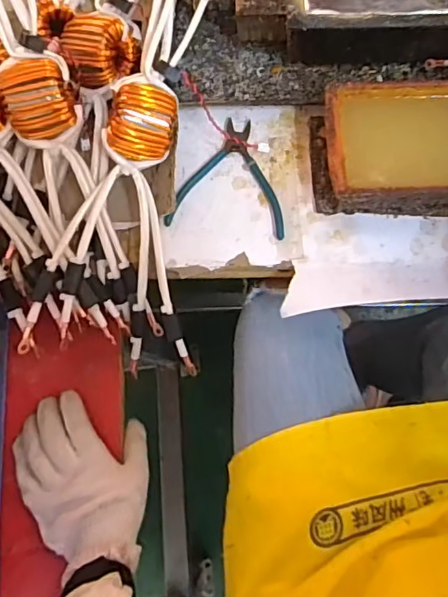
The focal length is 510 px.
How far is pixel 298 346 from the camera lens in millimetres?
556

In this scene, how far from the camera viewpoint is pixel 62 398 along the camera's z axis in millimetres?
623

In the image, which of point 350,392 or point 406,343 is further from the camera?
point 406,343

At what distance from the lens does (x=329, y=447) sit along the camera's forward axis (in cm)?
52.9

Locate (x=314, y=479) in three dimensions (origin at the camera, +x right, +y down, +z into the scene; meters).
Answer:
(0.091, 0.161, 0.523)

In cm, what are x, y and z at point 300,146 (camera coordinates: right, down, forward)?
(9.2, -18.1, 56.6)

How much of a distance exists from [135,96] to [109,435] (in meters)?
0.370

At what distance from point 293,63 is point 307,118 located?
7.7cm

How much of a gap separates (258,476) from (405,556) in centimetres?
14.5

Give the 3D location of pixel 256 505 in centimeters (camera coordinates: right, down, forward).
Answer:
(3.7, 18.5, 54.0)

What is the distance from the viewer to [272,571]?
517 millimetres

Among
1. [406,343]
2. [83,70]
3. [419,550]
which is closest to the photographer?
[419,550]

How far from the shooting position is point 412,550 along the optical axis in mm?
482

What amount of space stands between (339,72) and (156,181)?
0.866 feet

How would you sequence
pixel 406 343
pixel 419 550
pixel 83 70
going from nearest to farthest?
pixel 419 550
pixel 83 70
pixel 406 343

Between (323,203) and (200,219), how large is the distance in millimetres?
137

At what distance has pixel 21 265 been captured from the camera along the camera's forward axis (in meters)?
0.589

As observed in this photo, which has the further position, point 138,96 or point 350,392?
point 350,392

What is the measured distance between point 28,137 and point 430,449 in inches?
20.49

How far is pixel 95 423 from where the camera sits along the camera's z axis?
0.629 meters

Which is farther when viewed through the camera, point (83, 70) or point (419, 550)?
point (83, 70)

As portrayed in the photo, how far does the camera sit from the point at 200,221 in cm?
56.3

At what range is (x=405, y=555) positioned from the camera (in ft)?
1.570
